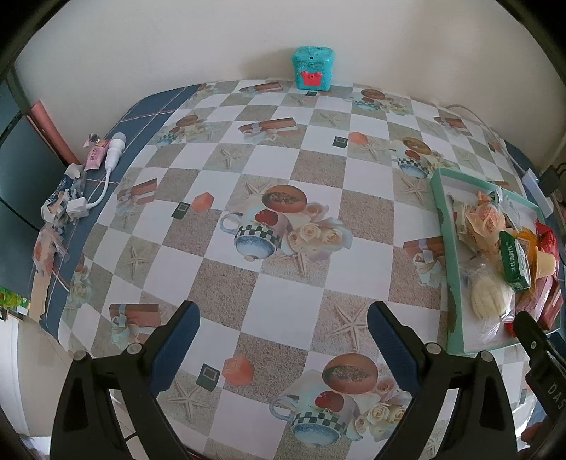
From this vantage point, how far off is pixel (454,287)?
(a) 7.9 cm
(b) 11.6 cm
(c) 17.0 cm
c

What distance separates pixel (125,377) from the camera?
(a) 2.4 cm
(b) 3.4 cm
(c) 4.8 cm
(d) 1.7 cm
c

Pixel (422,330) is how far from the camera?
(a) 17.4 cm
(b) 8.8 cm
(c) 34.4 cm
a

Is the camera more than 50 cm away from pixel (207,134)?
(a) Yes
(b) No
b

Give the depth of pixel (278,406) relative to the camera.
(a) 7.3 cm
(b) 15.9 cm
b

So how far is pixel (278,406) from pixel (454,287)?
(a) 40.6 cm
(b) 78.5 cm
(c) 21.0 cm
c

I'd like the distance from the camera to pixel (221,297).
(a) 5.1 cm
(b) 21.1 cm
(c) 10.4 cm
b

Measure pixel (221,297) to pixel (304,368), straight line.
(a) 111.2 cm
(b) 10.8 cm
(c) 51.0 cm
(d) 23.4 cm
b

